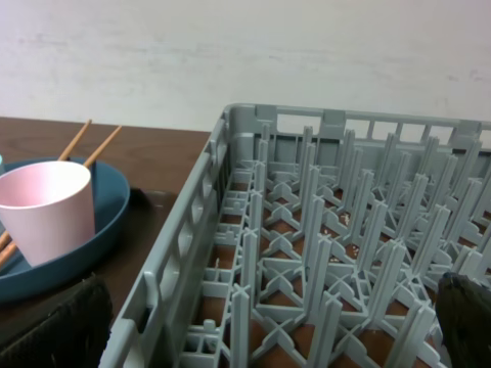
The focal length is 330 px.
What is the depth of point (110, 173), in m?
0.386
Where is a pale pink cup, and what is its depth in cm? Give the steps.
Pixel: (38, 195)
Edges: (28, 165), (71, 250)
Span in pixels = √((71 − 28)² + (250 − 165)²) = 95 px
Actual span ≈ 8.8 cm
Depth = focal length × actual span / span in pixels = 330 × 8.8 / 95 = 30.6 cm
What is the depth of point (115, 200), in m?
0.376
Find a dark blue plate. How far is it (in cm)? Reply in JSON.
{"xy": [19, 281], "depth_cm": 24.9}
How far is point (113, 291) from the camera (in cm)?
29.4
